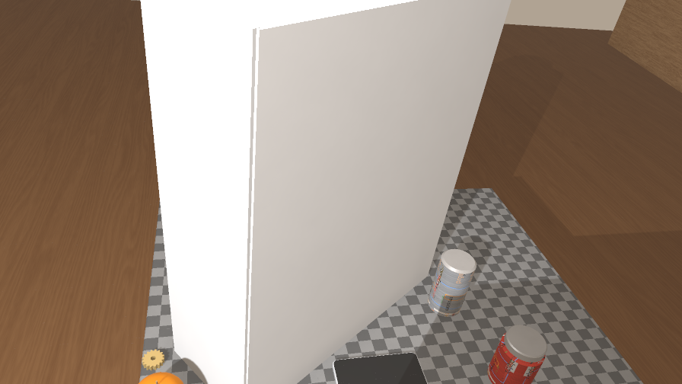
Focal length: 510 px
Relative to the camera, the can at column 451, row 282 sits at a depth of 0.928 meters.
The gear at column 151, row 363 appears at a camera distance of 0.811 meters.
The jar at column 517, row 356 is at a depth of 0.806 meters.
